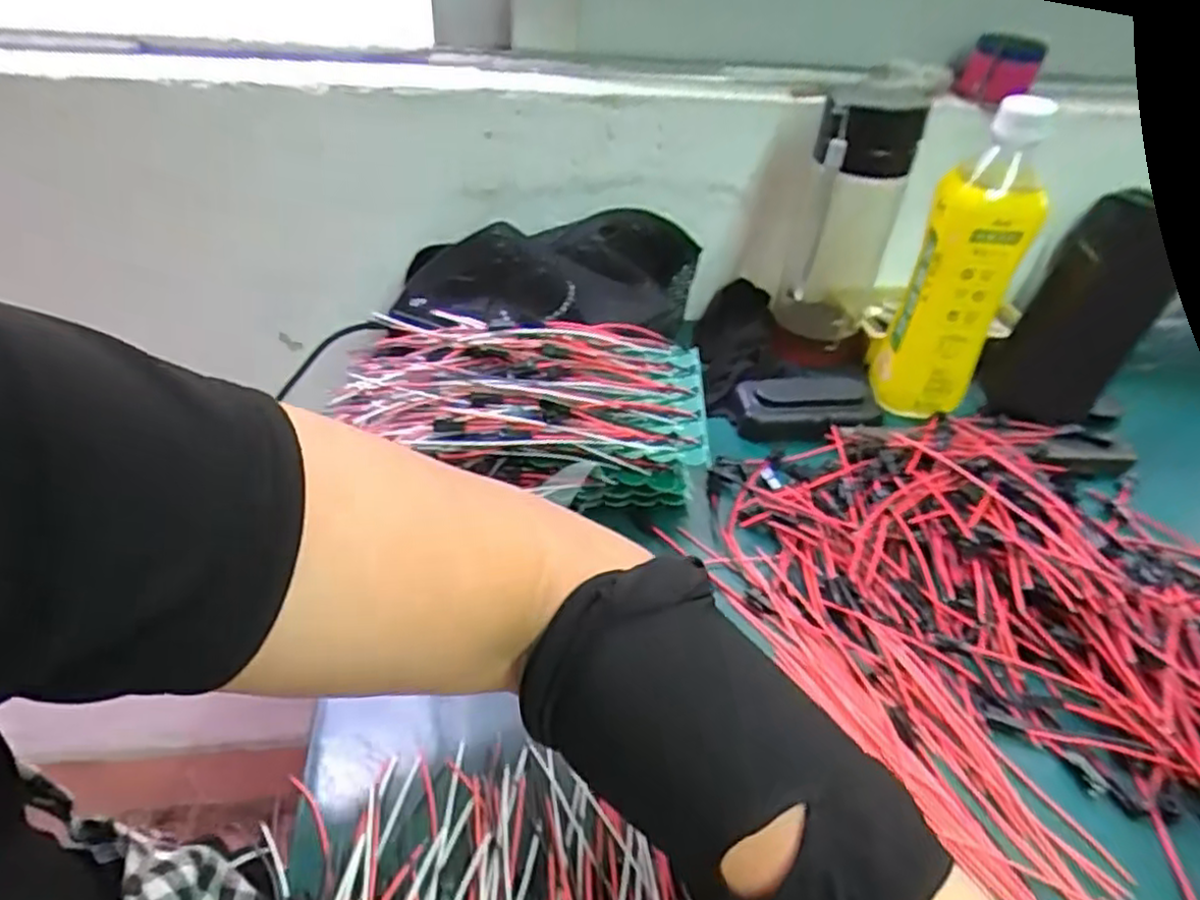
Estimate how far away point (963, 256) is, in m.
0.46
